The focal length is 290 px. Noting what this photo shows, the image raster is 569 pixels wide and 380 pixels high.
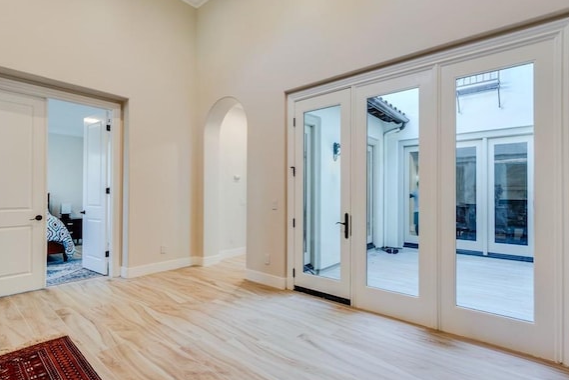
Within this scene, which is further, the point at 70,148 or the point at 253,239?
the point at 70,148

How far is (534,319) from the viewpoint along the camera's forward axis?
2413mm

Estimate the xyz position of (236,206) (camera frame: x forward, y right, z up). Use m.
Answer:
(6.28, -1.05, -0.35)

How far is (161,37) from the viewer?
4773 millimetres

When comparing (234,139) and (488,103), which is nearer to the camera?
(488,103)

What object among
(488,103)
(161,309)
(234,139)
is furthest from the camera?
(234,139)

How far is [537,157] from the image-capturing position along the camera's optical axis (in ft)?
7.93

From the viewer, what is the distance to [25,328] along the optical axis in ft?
8.89

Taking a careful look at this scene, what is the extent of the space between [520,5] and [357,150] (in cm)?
176

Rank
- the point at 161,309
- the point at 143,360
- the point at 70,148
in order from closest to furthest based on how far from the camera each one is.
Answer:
the point at 143,360
the point at 161,309
the point at 70,148

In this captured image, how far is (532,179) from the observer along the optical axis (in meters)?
2.47

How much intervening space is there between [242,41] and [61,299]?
4276 mm

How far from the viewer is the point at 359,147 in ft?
11.1

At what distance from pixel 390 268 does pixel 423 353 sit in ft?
3.08

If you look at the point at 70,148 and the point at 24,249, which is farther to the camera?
the point at 70,148

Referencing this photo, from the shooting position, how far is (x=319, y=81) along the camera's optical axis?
11.9ft

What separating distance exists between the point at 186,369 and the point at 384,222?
2.39 meters

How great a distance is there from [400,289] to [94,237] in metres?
4.59

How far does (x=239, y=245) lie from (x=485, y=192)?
4.63m

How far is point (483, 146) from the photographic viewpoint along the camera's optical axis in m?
2.68

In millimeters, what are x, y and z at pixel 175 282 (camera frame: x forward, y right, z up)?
(4197, -1585, -1332)

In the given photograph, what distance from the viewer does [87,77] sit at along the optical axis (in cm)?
393

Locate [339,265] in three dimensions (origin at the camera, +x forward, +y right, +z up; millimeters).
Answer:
(3541, 652, -895)
